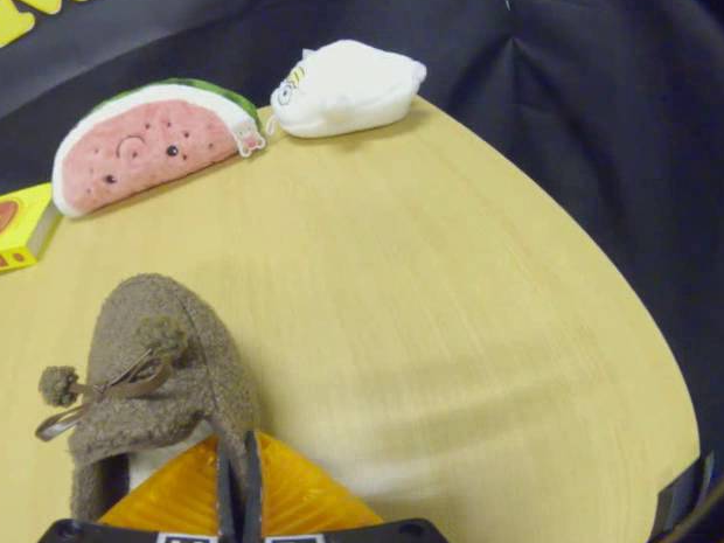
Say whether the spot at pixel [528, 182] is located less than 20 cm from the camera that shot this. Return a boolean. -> false
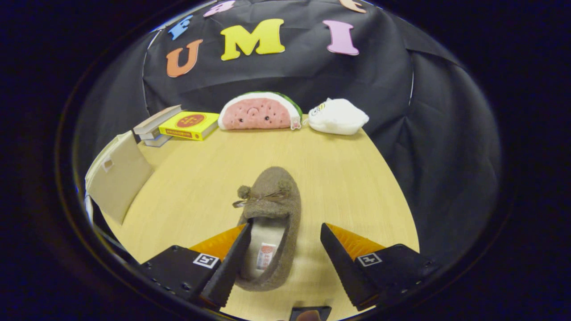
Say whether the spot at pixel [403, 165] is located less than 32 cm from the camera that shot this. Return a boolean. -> false
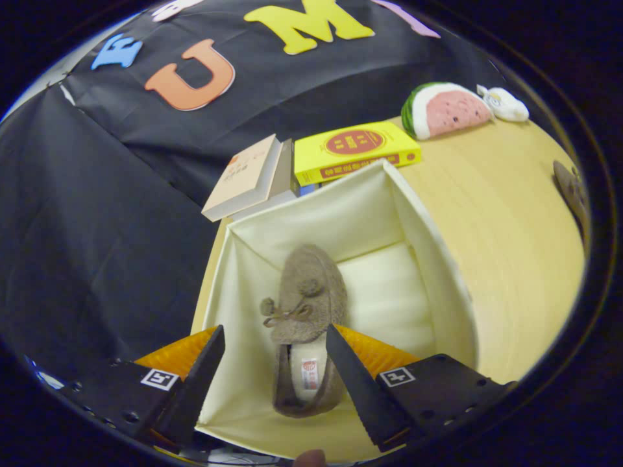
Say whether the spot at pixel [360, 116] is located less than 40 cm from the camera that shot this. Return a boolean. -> false
